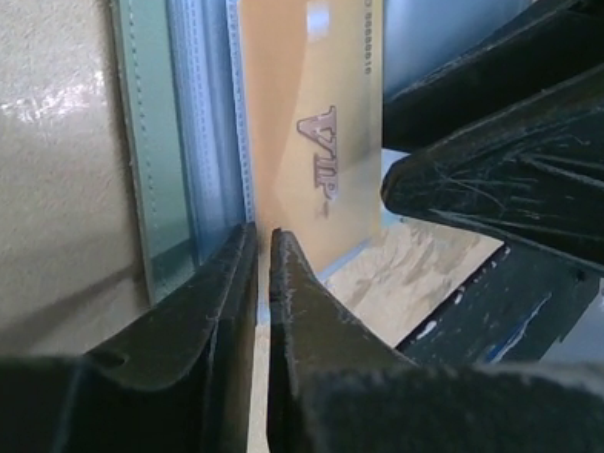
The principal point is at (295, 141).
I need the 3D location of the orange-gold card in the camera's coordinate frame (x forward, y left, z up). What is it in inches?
(5.9, -0.1, 1.1)
